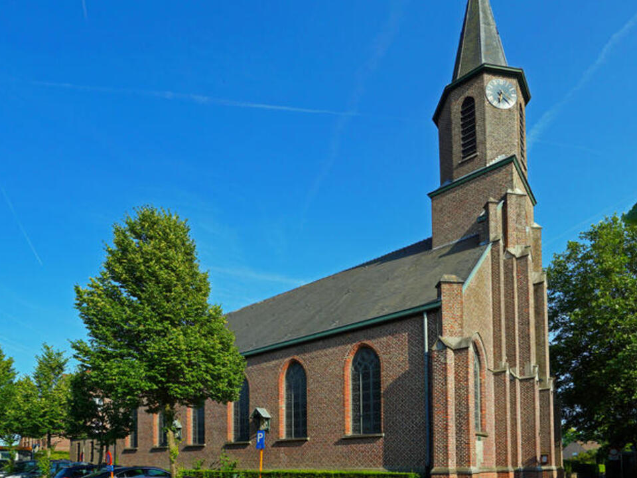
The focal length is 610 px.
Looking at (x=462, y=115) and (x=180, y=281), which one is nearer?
(x=180, y=281)

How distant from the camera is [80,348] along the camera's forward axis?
70.6 ft

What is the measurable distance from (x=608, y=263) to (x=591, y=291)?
82.5 inches

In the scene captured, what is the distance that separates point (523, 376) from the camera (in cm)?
2212

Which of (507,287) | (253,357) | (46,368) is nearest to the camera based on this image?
(507,287)

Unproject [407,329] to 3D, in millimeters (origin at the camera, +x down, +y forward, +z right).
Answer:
(3215, 21464, 3169)

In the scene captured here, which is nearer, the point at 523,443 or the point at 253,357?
the point at 523,443

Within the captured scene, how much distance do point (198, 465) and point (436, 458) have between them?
14458 mm

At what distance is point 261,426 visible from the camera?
26525mm

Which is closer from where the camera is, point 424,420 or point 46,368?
point 424,420

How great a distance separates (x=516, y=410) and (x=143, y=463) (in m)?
22.3

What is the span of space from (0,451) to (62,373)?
15.2m

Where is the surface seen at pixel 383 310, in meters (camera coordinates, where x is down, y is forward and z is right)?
(2.70, 22.88, 2.47)

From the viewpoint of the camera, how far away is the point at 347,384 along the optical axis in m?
23.3

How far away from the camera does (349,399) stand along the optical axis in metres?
23.2

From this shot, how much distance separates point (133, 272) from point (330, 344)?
808 cm

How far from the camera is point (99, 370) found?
21389 millimetres

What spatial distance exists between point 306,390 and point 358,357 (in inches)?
129

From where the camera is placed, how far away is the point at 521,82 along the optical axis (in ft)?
89.3

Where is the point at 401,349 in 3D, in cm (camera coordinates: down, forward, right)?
(393, 2153, 294)

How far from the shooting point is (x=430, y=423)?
19774mm

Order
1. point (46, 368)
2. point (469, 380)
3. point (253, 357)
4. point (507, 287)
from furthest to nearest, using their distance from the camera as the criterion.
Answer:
point (46, 368)
point (253, 357)
point (507, 287)
point (469, 380)

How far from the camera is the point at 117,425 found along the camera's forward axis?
23693 mm
